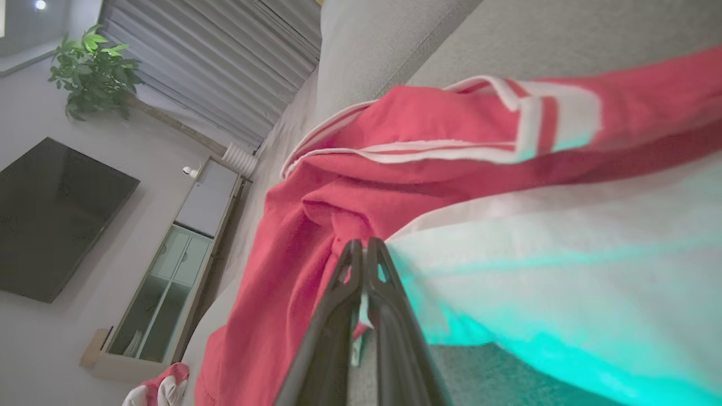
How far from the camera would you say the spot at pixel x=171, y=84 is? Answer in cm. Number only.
318.7
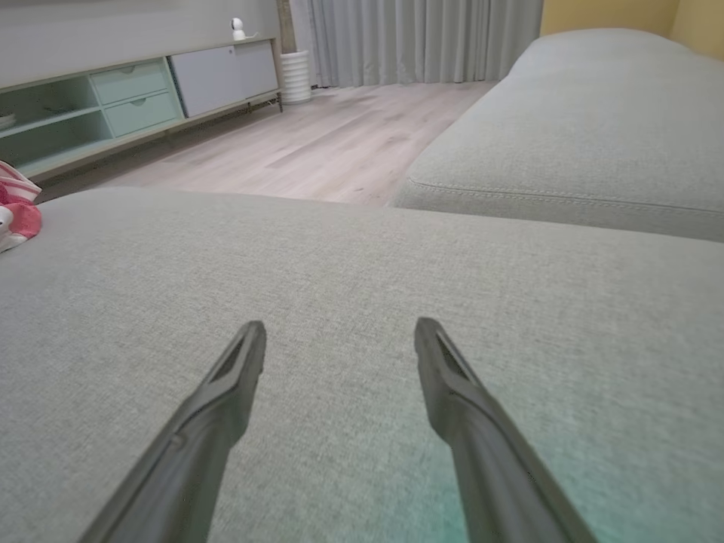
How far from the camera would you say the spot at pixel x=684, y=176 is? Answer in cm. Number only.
37.8
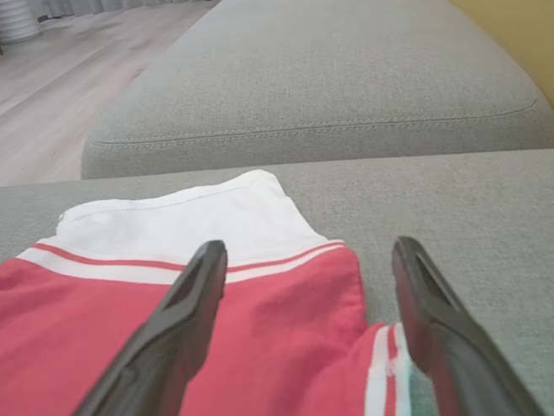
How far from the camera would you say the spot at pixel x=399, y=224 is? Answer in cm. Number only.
21.3
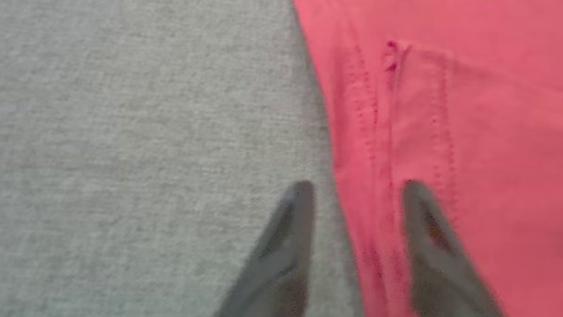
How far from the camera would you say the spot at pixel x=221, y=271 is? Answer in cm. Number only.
11.0
